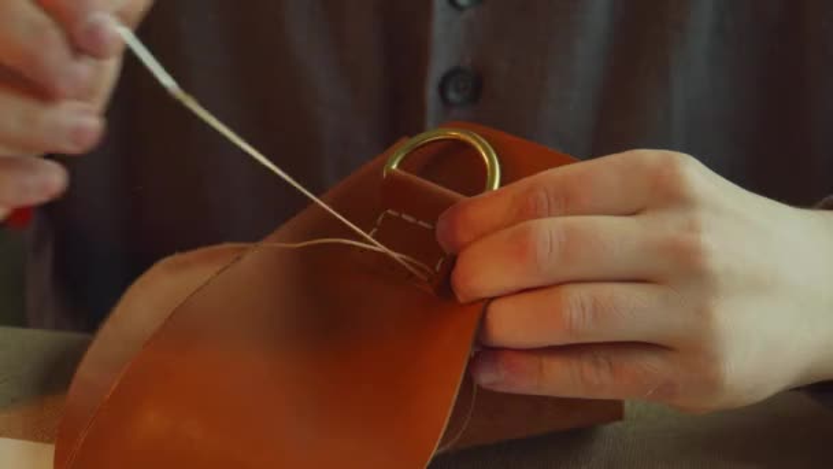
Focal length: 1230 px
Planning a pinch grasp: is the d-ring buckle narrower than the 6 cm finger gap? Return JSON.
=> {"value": true}
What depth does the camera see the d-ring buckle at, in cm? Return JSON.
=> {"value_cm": 42.9}
